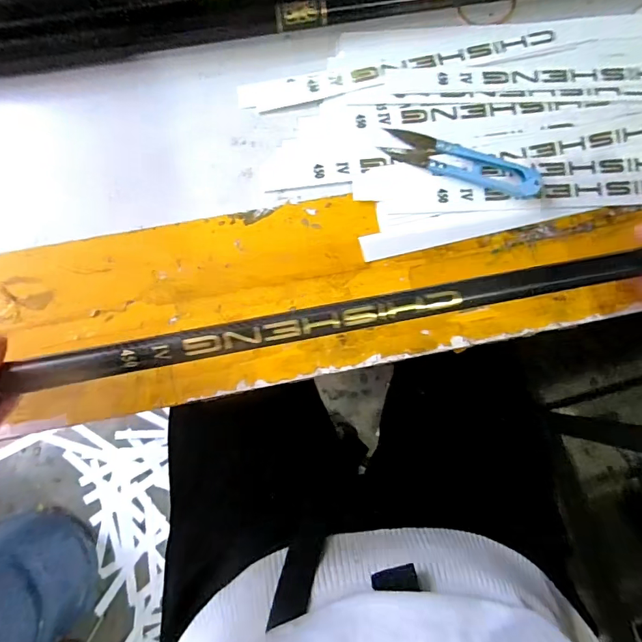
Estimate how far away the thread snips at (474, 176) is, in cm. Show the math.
Edge pixels: (383, 148), (540, 193)
True size ≈ 10.5 cm
Size in the image = √((540 − 383)² + (193 − 148)²) = 163 px
Focal length ≈ 430 px
Distance from the camera = focal length × true size ÷ size in the image = 430 × 10.5 ÷ 163 = 27.7 cm
